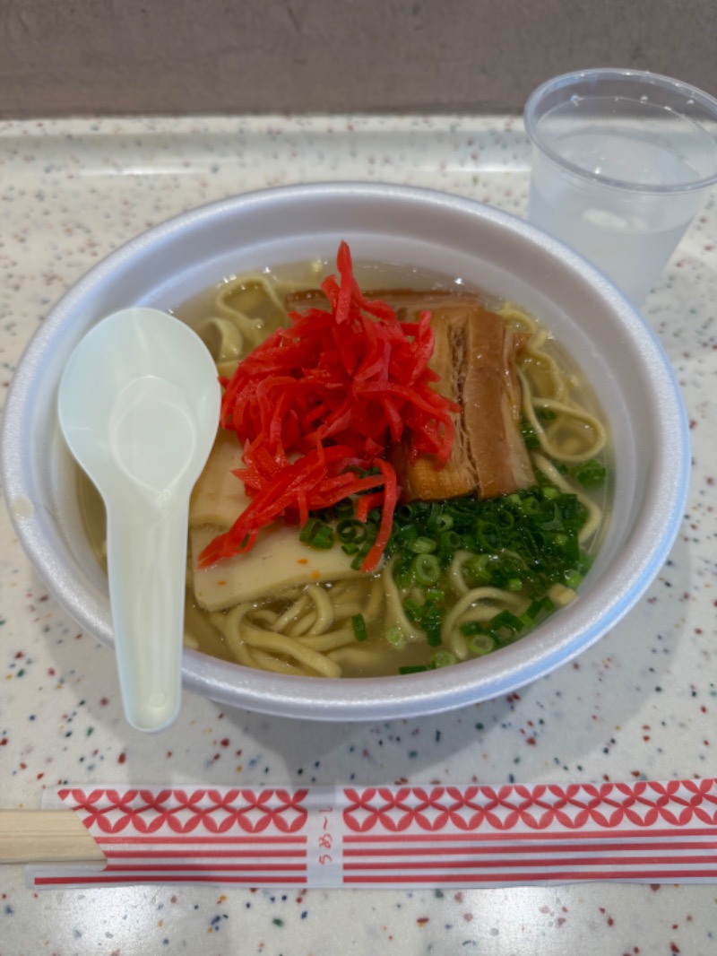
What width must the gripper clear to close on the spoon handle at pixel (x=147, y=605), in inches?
About 0.7 inches, judging by the image.
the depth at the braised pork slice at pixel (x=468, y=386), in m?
It's about 0.296 meters away.
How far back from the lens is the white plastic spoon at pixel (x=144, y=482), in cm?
That's 24.6 centimeters.
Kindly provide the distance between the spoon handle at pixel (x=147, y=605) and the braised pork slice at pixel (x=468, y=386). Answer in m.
roughly 0.137 meters
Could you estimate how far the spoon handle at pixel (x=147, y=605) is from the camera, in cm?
Somewhere near 21.5 centimeters.
